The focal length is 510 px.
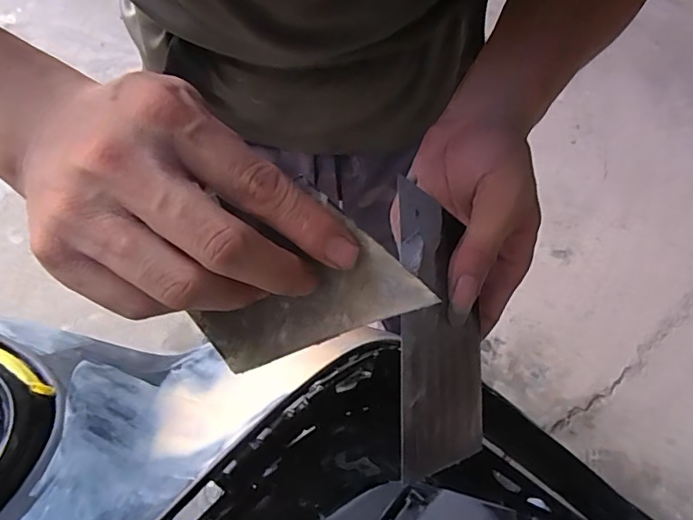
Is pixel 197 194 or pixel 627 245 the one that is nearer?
pixel 197 194

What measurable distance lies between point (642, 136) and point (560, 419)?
3.144ft

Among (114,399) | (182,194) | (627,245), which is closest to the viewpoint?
(182,194)

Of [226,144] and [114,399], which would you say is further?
[114,399]

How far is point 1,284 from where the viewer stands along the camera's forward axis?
1.38 m

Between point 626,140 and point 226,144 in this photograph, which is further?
point 626,140

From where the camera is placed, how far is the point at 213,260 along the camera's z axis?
174mm

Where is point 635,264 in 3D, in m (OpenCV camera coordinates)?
(0.714, 0.012, 1.267)

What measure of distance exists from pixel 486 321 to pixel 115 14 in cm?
265.9

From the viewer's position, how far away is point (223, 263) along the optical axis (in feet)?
0.57

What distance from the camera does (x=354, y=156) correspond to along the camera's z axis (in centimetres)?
51.8

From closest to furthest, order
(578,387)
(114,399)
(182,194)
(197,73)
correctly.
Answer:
(182,194)
(114,399)
(197,73)
(578,387)

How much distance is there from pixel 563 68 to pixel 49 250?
31.7cm

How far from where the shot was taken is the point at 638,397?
108.7cm

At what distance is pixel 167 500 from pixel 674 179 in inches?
60.32

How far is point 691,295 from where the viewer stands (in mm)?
1196

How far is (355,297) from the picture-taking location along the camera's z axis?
0.22 m

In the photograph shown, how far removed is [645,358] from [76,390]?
1160 mm

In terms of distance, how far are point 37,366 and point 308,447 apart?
0.19 m

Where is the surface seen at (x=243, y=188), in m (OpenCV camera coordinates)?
(-0.038, -0.026, 0.187)

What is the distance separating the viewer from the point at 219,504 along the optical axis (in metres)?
0.32

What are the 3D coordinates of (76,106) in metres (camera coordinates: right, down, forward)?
(-0.109, -0.062, 0.207)

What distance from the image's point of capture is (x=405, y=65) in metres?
0.43
